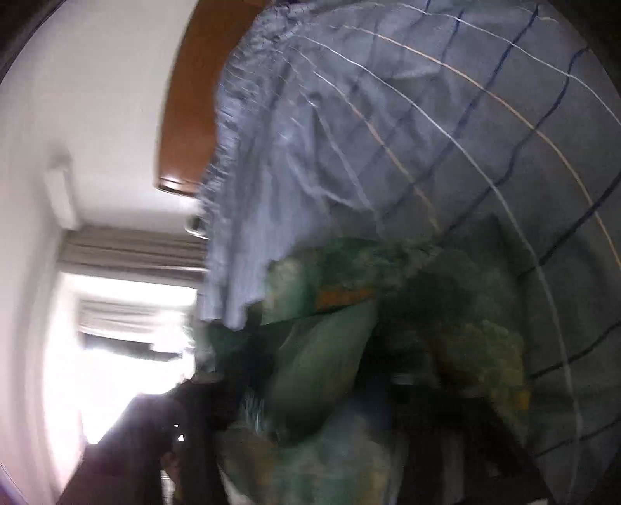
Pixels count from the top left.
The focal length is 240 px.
When pixel 367,145 and pixel 406,178 are compared by camera distance, the farther is pixel 367,145.
Seen from the camera, of pixel 466,165 and pixel 154,248 the further one is pixel 154,248.
The depth of pixel 110,198 is 176.0 centimeters.
Of pixel 451,236 and pixel 204,299, the one farther from the camera is pixel 204,299.
